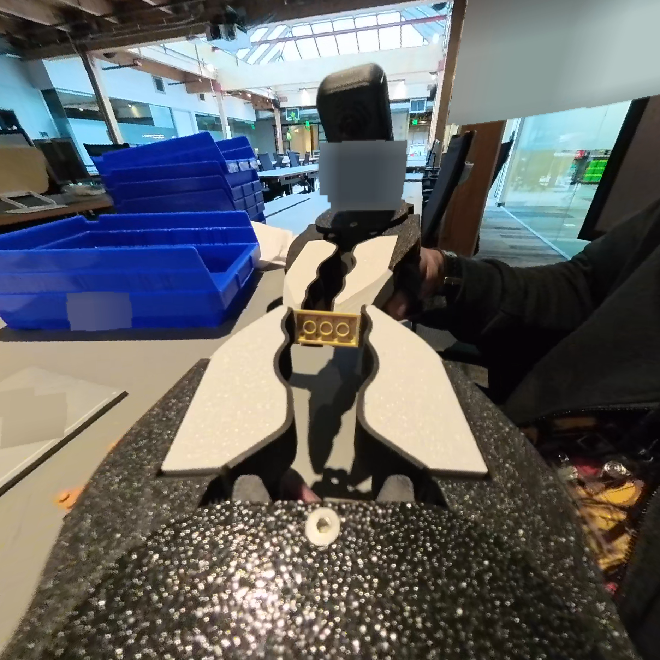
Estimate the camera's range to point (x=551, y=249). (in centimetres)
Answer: Approximately 318.4 cm.
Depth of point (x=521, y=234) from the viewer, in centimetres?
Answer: I'd estimate 372.2 cm.
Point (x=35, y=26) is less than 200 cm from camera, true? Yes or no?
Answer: No.
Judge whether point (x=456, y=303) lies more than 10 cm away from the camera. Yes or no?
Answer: Yes.
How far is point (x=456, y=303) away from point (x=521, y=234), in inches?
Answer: Close to 171.0 in.
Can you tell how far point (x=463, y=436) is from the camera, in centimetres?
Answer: Close to 6.9 cm.
